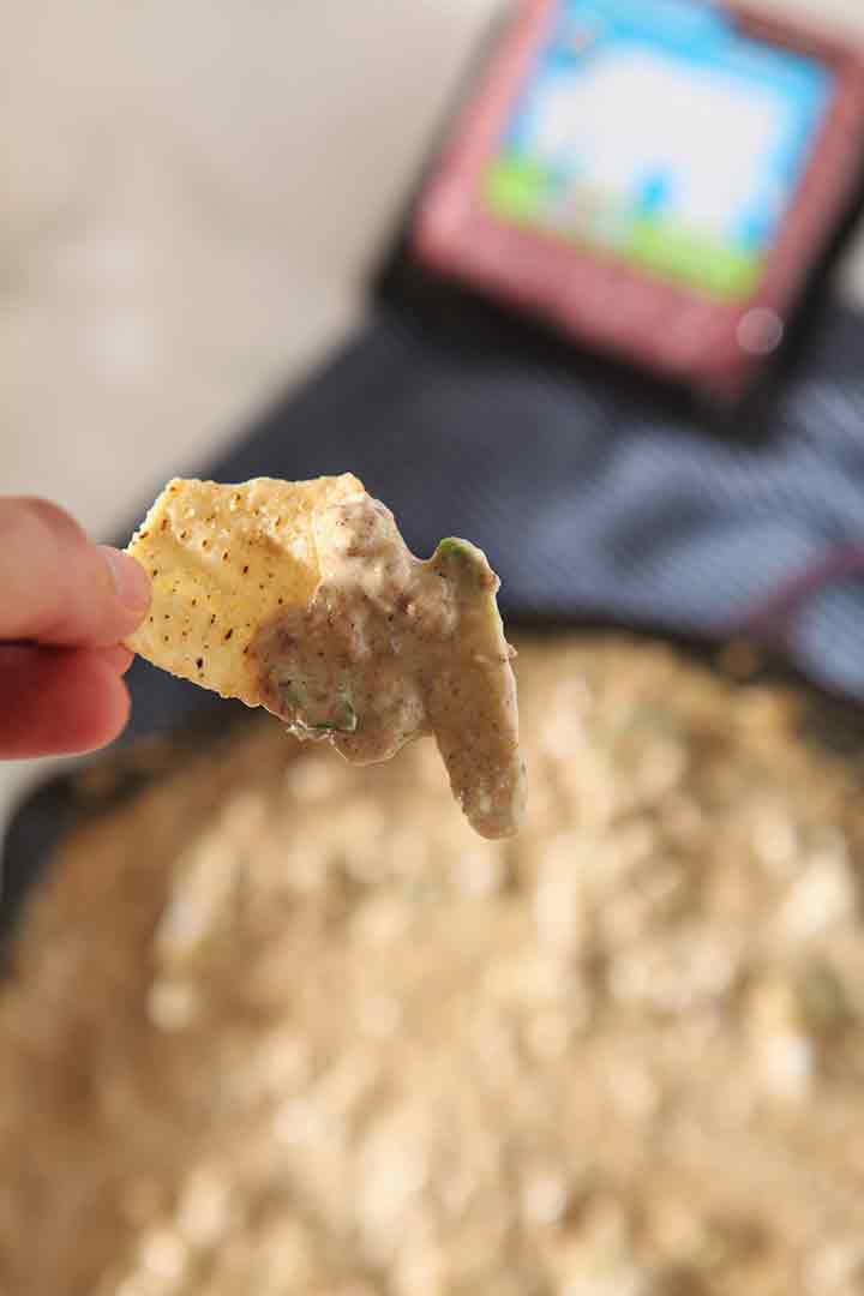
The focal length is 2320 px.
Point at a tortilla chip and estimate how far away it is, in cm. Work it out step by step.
Pixel: (226, 571)
Endpoints: (166, 667), (282, 484)
Size in the image = sqrt((282 - 166)^2 + (667 - 484)^2) = 217 px
Real size ≈ 2.9 cm
Depth = focal length * real size / size in the image = 2320 * 2.9 / 217 = 31.0 cm
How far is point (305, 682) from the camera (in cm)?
30.9
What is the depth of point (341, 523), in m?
0.304
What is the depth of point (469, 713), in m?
0.307
